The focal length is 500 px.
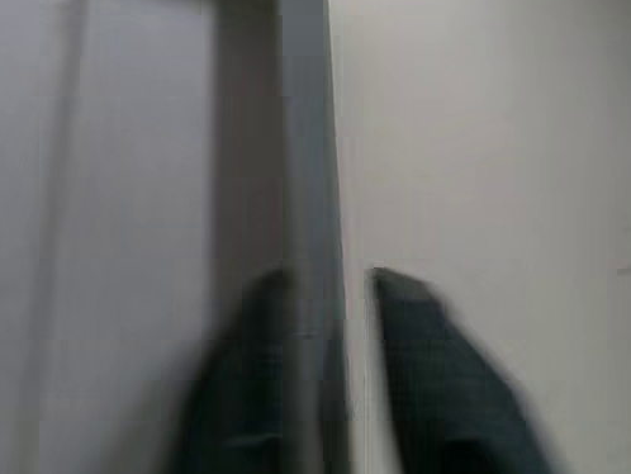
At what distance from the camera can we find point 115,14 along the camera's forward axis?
0.133 metres

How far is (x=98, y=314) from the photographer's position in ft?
0.366

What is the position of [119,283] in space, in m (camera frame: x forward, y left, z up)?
(0.115, 0.046, -0.011)

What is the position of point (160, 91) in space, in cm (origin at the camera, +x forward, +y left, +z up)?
(13.2, 4.1, 3.9)

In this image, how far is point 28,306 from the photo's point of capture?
0.110m

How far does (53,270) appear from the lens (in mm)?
114

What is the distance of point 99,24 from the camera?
13.2 centimetres

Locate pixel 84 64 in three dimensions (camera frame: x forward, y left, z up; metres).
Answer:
(0.131, 0.062, 0.047)

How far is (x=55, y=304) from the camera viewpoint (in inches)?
4.37

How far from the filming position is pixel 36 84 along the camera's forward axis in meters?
0.129

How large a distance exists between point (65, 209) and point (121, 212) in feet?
0.044

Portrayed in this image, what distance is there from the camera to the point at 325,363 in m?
0.093

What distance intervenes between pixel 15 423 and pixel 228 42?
0.341 ft

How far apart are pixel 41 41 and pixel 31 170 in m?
0.039

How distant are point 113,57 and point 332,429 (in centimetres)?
10.9

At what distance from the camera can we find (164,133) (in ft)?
0.422

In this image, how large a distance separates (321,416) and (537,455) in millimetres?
35
